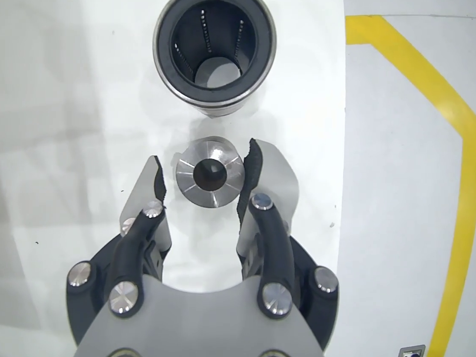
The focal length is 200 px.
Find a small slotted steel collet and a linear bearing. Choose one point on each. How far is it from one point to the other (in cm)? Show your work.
Small slotted steel collet: pixel (207, 179), depth ≈ 10.6 cm
Linear bearing: pixel (214, 47), depth ≈ 12.6 cm
Gap across the image ≈ 8.1 cm
Depth gap = 12.6 − 10.6 = 2.0 cm
Straight-line distance = √(gap across the image² + depth gap²) = √(8.1² + 2.0²) = 8.3 cm
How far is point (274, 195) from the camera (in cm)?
8.5
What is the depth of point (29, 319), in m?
0.205
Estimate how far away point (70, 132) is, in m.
0.167
